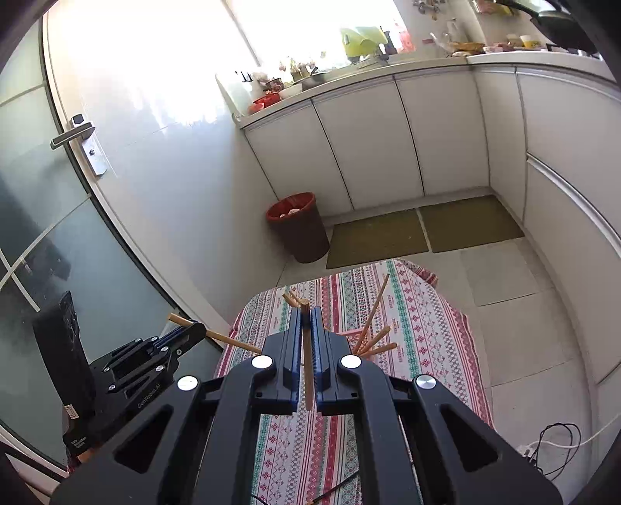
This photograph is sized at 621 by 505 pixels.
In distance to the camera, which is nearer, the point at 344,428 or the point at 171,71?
the point at 344,428

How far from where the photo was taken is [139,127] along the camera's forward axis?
55.2 centimetres

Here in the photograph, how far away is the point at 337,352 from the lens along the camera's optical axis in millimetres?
89

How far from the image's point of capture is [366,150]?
106.8cm

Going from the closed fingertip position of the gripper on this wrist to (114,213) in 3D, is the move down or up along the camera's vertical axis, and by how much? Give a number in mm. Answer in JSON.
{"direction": "up", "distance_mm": 134}

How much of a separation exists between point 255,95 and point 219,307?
1.31 metres

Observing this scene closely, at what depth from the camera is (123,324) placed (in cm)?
40.3

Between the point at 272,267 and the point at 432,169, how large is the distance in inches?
38.18

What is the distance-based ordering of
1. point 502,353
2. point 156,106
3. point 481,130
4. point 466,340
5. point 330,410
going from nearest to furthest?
point 330,410 < point 466,340 < point 502,353 < point 156,106 < point 481,130

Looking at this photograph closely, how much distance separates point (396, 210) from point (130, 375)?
1.35 m

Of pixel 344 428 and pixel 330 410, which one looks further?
pixel 344 428

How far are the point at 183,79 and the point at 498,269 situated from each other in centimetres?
153.1

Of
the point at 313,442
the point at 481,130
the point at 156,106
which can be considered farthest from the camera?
the point at 481,130

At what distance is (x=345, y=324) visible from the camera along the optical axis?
1.820 ft

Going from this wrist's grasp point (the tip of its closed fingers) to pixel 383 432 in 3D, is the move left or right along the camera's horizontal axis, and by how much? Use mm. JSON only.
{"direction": "right", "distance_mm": 19}

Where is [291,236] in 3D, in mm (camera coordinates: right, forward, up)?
(-75, 1170, 99)

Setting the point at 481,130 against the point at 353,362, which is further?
the point at 481,130

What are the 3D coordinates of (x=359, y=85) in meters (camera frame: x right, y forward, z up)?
(0.238, 0.858, 0.770)

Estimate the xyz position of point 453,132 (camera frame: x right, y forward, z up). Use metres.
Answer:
(0.703, 0.878, 0.597)

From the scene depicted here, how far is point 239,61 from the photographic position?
1.14 meters

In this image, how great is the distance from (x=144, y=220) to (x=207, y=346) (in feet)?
1.29

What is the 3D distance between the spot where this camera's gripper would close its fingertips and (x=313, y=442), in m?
0.39

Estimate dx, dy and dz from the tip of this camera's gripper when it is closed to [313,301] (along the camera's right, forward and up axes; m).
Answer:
(0.016, 0.519, -0.085)

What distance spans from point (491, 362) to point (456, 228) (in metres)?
0.68

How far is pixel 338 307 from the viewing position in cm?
60.2

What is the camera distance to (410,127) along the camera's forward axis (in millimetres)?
931

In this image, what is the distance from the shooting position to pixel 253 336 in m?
0.64
